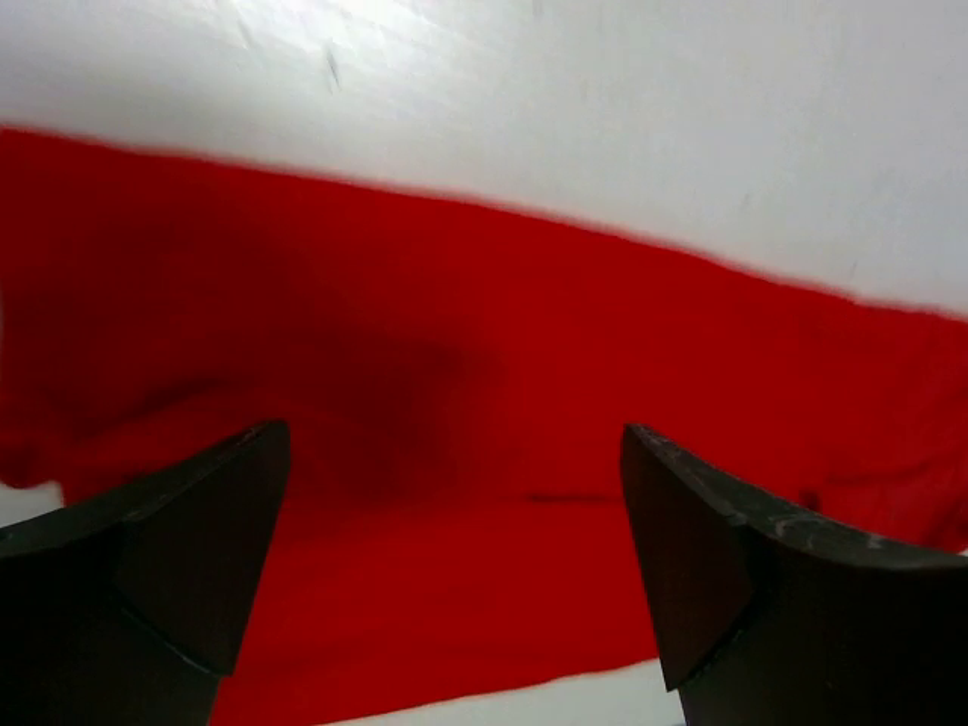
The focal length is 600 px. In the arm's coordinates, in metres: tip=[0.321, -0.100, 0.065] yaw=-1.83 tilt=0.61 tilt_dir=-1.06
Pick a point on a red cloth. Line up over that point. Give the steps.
Red cloth: at (456, 354)
Spot straight below the gripper: (380, 349)
Offset right in the image: about 0.026 m
Offset up in the image: about -0.007 m
Image right, in the arm's axes = (cos(yaw), sin(yaw)) = (cos(-1.83), sin(-1.83)) = (-0.256, -0.967)
Image up, in the arm's axes = (-sin(yaw), cos(yaw)) = (0.967, -0.256)
Move = offset right * image right + offset up * image up = 0.026 * (-0.256, -0.967) + (-0.007) * (0.967, -0.256) = (-0.013, -0.023) m
Target = tip + move = (0.321, -0.100) + (-0.013, -0.023) = (0.308, -0.123) m
Length of the move = sqrt((-0.013)^2 + (-0.023)^2) = 0.026 m
Lined up to begin with (within 0.02 m)? 0.026 >= 0.02, so no
